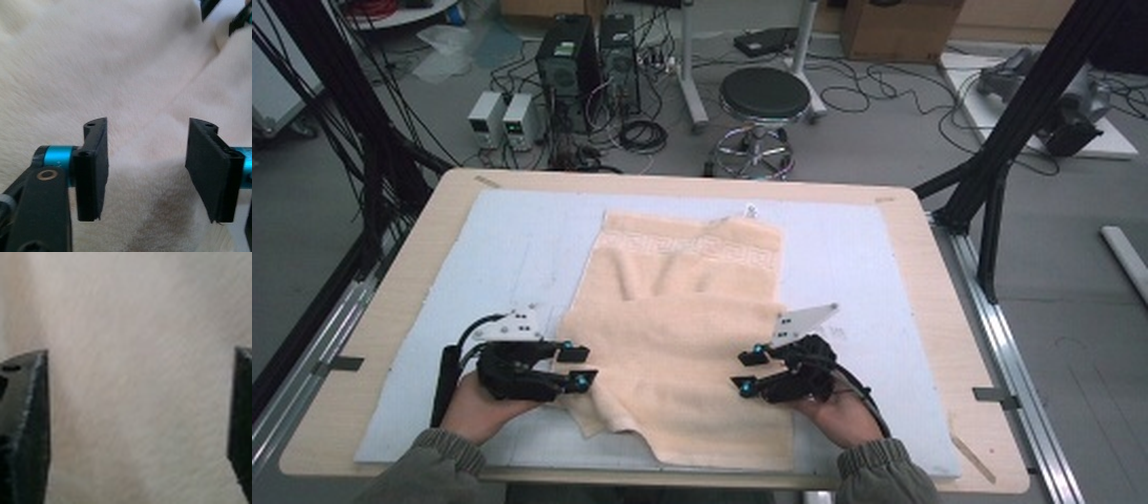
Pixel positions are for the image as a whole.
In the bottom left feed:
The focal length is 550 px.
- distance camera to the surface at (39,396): 9.6 cm.
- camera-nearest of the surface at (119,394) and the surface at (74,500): The surface at (74,500).
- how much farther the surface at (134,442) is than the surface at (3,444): 5.9 cm.
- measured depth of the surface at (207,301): 15.8 cm.
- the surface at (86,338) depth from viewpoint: 15.4 cm.
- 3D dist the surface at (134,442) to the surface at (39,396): 4.3 cm.
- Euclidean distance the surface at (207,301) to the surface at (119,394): 3.9 cm.
